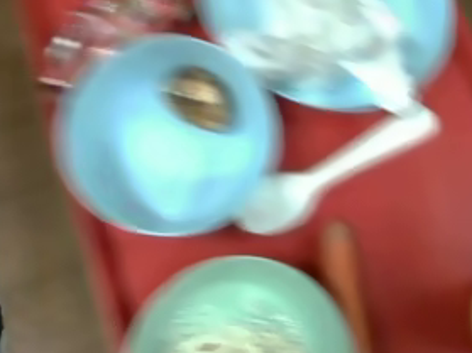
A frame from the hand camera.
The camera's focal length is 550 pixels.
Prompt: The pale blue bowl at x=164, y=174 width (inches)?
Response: 4.6 in

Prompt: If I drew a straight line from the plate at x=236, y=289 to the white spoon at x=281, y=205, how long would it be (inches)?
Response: 2.3 in

